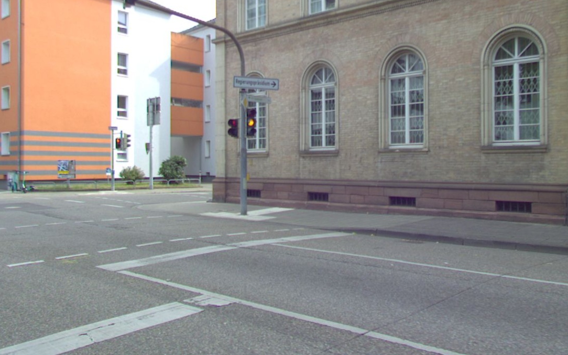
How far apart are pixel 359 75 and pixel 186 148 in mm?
30545

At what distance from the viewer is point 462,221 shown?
40.7ft

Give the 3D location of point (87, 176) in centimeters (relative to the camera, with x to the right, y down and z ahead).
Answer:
(-1236, -8, 3344)

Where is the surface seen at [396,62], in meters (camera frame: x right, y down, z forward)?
(3.21, -3.18, 14.67)

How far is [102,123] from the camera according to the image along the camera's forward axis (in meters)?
34.1

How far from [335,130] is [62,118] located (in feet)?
73.2

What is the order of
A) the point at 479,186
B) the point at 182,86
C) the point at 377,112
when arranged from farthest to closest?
the point at 182,86 → the point at 377,112 → the point at 479,186

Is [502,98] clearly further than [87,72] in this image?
No

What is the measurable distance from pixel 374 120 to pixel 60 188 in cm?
2202

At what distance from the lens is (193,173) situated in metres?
43.3

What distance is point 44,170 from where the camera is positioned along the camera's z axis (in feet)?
103

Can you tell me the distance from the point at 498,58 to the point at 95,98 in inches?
1074

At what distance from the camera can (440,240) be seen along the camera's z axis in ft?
34.1

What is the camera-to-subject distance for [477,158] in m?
12.9

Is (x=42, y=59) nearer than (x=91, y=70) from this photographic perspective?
Yes

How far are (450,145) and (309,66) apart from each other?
541 cm

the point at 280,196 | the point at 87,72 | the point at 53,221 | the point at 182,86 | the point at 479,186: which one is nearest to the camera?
the point at 479,186

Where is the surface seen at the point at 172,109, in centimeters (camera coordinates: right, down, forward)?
(-849, -509, 3990)

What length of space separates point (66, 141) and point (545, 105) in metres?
28.3

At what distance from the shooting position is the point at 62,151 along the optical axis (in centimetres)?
3223

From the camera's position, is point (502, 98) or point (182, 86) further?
point (182, 86)

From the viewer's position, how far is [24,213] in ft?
52.7

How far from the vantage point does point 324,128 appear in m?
16.5
